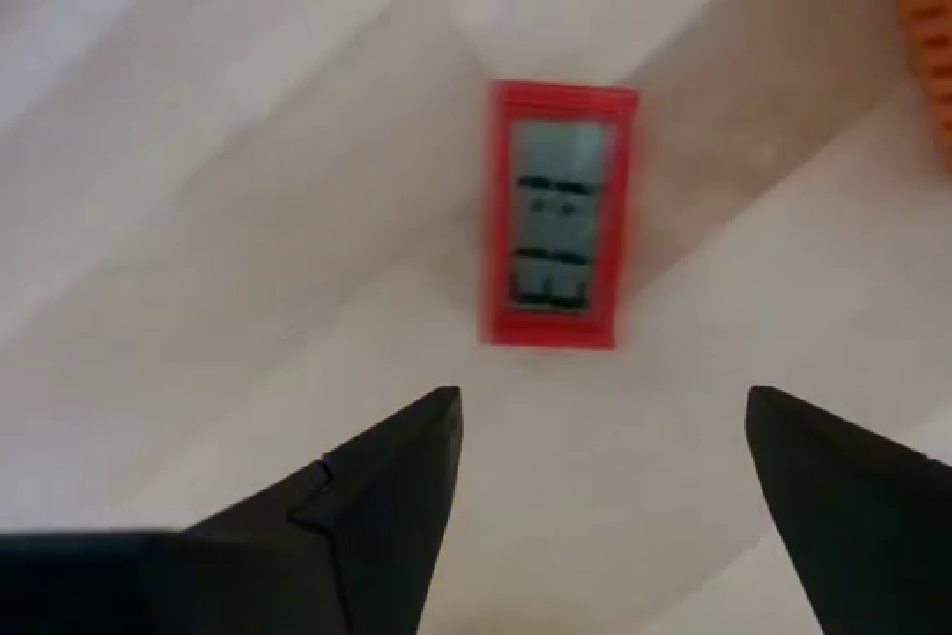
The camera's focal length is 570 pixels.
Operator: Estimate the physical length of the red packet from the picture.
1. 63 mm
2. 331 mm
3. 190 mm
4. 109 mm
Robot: 1
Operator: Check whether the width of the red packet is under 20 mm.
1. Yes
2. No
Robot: 2
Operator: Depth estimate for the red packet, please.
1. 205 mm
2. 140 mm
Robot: 2
